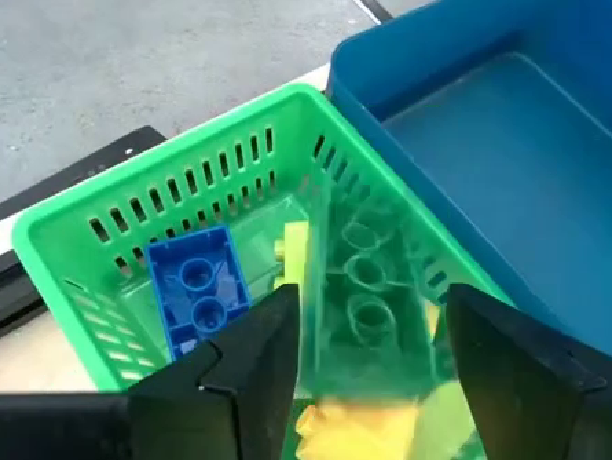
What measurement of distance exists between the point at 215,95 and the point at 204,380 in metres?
1.36

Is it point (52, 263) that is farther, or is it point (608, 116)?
point (608, 116)

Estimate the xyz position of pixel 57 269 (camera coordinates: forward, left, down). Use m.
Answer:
(0.140, 0.075, 0.012)

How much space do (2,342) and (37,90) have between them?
134.0 centimetres

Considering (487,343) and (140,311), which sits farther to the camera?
(140,311)

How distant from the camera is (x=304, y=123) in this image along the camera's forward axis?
17.8 cm

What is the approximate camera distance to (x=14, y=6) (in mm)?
1394

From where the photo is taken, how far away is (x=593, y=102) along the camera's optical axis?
0.26 metres

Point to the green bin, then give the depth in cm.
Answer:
(145,196), 16.0 cm

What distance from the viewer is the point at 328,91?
0.559 feet

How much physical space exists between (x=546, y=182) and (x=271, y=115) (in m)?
0.16

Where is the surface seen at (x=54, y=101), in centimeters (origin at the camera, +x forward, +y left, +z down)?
(126.9, 69.0, -35.4)

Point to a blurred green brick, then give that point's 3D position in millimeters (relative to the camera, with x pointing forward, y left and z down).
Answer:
(365,272), at (138, -19, 13)

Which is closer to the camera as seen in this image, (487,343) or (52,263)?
(487,343)

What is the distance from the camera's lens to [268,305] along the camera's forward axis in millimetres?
92

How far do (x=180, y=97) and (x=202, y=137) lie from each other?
125.7cm

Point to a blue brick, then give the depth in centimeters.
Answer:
(197, 285), 16.9 centimeters

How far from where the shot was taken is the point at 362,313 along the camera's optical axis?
0.13 metres

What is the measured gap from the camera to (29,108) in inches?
49.29

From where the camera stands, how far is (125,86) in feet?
4.32
